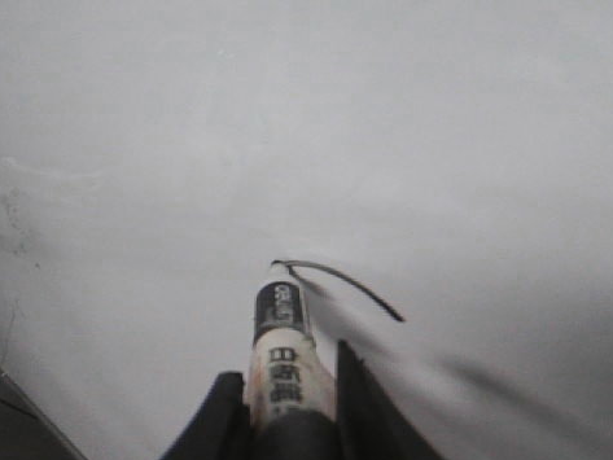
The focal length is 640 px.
depth of the white marker at x=284, y=364 -> 11.3 cm
Depth comparison between the short curved black stroke at x=372, y=296 and the spot at x=345, y=419: which is farther? -> the short curved black stroke at x=372, y=296
camera distance: the spot at x=377, y=441 less than the spot at x=300, y=74? Yes or no? -> yes
